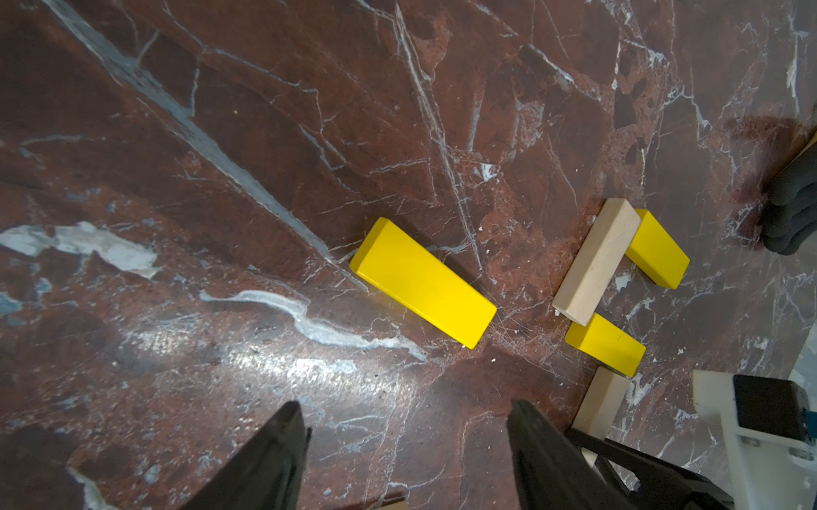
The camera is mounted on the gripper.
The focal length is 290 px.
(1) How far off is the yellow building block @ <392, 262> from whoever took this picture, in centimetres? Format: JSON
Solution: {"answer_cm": 14.5}
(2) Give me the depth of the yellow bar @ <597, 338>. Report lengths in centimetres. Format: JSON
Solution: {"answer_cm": 22.7}
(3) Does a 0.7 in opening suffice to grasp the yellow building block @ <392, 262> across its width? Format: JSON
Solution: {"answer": false}
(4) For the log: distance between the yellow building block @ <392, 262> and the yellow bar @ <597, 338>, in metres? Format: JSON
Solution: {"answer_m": 0.188}
